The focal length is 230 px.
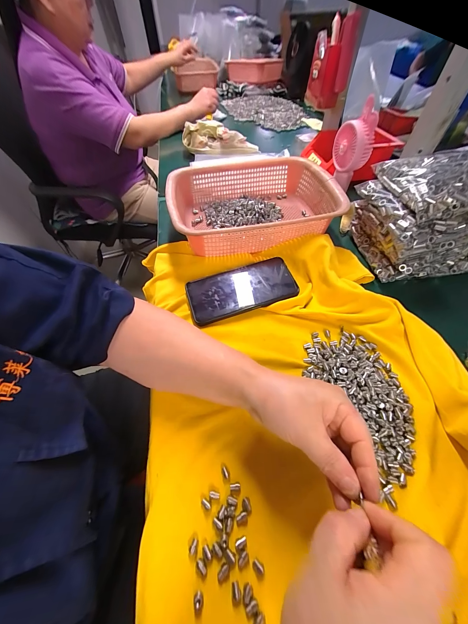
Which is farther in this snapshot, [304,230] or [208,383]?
[304,230]

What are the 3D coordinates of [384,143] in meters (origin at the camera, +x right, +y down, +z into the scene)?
(0.324, -0.363, 0.499)

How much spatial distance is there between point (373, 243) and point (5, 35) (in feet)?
3.63

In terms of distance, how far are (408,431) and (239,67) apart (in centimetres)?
137.0

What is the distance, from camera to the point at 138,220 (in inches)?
39.16

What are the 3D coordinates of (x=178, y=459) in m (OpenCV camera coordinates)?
(-0.057, 0.152, 0.239)

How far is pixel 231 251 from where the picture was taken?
0.39 metres

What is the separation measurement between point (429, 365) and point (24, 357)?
413 mm

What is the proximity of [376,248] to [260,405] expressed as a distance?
344mm

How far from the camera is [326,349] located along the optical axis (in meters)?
0.31

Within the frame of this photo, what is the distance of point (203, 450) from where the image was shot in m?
0.24

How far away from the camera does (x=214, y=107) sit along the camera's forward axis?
77.5 centimetres

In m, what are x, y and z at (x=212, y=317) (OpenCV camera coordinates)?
(-0.031, 0.009, 0.331)

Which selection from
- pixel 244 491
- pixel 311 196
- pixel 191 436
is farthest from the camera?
pixel 311 196

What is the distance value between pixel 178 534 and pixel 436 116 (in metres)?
0.59

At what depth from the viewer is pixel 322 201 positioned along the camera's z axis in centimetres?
44.5

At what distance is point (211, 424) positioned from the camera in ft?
0.84

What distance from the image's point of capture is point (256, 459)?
9.39 inches

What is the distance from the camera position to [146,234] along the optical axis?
101.6 cm

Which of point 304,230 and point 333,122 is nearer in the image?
point 304,230

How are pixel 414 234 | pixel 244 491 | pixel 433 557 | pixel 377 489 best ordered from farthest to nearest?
1. pixel 414 234
2. pixel 244 491
3. pixel 377 489
4. pixel 433 557

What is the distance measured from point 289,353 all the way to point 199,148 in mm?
638

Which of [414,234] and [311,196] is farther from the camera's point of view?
[311,196]
